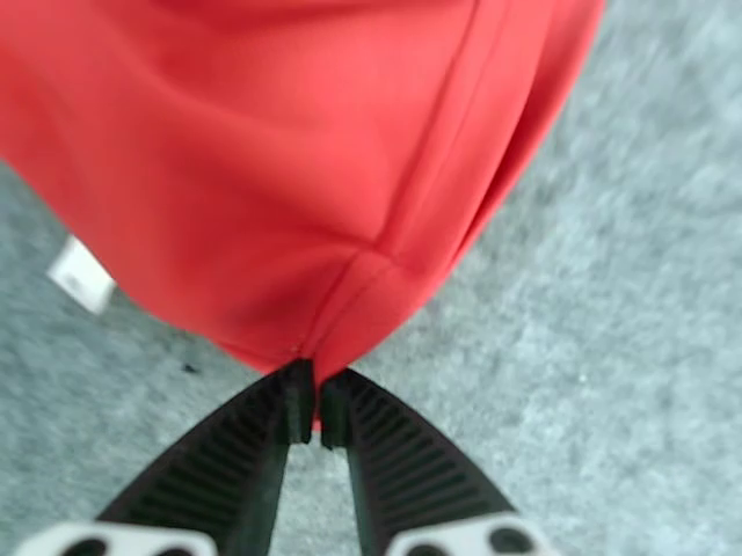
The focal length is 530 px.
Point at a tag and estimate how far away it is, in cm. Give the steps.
Position in the image: (79, 276)
Edges: (58, 254), (110, 299)
Span in pixels = sqrt((110 - 58)^2 + (299 - 254)^2) = 69 px
True span ≈ 1.7 cm
Depth = focal length * true span / span in pixels = 530 * 1.7 / 69 = 13.1 cm
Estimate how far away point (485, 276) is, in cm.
13.0
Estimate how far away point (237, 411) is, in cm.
10.5
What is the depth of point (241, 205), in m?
0.123
